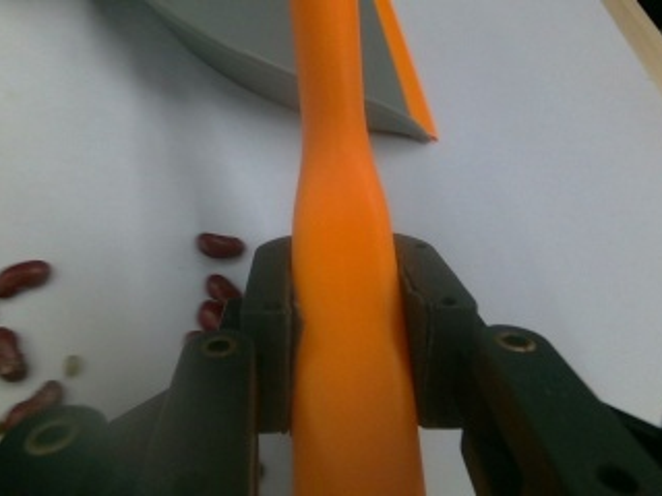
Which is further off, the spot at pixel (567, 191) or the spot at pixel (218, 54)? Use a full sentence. Between the spot at pixel (567, 191) and the spot at pixel (218, 54), the greater distance from the camera belongs to the spot at pixel (567, 191).
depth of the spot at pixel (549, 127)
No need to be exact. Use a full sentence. The range from the camera to the spot at pixel (549, 127) is 25 centimetres.
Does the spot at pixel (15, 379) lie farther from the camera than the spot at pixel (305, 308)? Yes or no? yes
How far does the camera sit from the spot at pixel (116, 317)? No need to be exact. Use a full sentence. In camera coordinates, the spot at pixel (116, 317) has a depth of 13 centimetres.
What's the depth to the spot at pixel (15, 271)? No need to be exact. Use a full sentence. In this image, the depth of the spot at pixel (15, 271) is roughly 13 centimetres.
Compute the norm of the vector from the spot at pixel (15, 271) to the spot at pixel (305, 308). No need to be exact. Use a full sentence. The Euclidean distance from the spot at pixel (15, 271) to the spot at pixel (305, 308) measures 10 centimetres.
